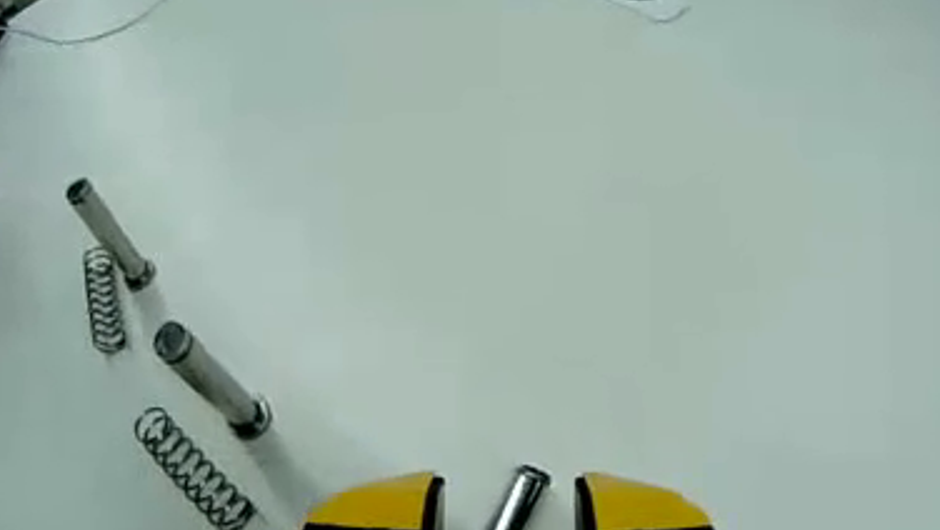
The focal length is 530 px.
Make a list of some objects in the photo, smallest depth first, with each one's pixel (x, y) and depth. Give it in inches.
- metal pin: [176, 346], 4.5 in
- metal pin: [93, 211], 6.1 in
- metal spring: [106, 318], 6.7 in

